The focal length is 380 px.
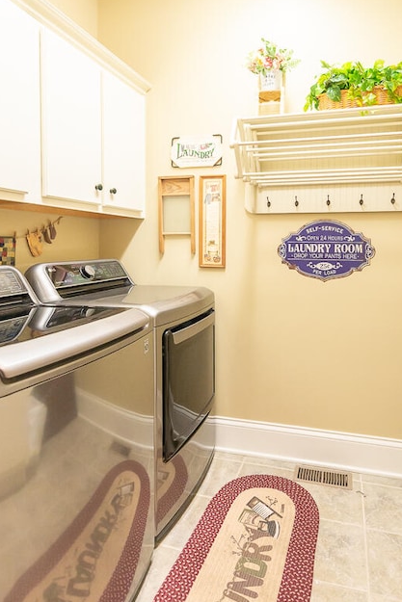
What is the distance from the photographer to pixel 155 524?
162 cm

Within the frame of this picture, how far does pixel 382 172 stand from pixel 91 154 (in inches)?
54.8

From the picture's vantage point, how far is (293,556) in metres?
1.55

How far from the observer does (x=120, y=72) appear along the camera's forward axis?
1.99 m

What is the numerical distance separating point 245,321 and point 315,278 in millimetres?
472

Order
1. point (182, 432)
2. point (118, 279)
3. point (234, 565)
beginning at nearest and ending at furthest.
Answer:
point (234, 565)
point (182, 432)
point (118, 279)

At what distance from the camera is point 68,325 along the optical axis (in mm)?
1197

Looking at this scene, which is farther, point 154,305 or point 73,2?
point 73,2

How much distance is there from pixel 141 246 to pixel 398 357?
1.59 m

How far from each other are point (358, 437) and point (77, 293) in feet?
5.33

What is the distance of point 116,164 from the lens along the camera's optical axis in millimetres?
1992

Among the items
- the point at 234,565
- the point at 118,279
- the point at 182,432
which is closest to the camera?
the point at 234,565

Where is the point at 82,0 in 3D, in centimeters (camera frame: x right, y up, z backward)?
(-70, 178, -213)

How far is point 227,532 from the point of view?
168 centimetres

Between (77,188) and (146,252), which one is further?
(146,252)

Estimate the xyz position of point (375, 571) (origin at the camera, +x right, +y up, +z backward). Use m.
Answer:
(0.65, -0.98, -1.46)

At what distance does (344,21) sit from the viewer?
1755 millimetres

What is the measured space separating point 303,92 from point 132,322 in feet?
5.00

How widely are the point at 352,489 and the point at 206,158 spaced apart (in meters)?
1.90

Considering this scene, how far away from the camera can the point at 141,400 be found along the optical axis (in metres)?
1.44

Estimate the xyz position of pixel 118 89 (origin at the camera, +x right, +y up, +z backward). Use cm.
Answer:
(-44, 114, -197)

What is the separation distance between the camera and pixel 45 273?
5.87 ft

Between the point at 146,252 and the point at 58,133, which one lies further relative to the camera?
the point at 146,252
